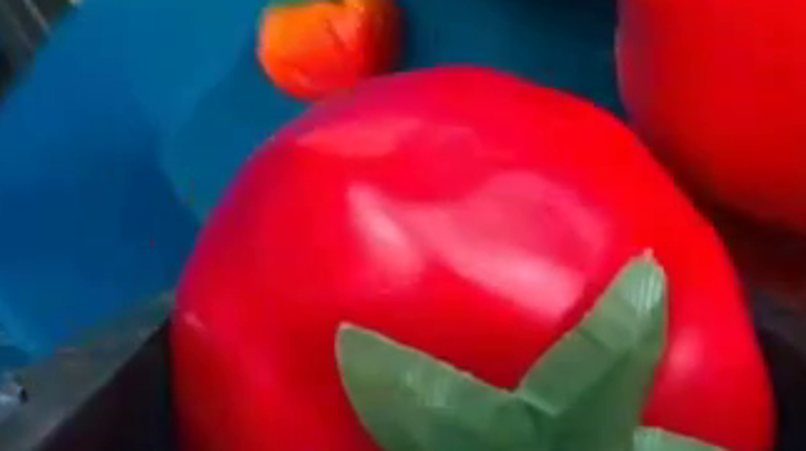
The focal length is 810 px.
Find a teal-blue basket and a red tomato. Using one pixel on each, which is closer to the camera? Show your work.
Teal-blue basket: at (140, 110), depth ≈ 18.3 cm
Red tomato: at (435, 218), depth ≈ 7.5 cm
Compare the depths: 7.5 < 18.3
Closer to the camera: red tomato
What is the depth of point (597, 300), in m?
0.072
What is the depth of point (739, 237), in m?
0.108
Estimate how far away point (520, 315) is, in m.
0.072
